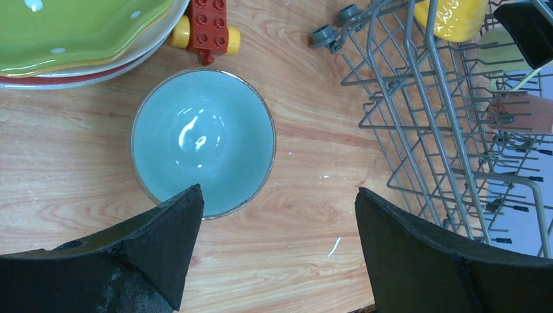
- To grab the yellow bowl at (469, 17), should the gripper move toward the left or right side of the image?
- Right
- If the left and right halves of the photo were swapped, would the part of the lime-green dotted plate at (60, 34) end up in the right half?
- Yes
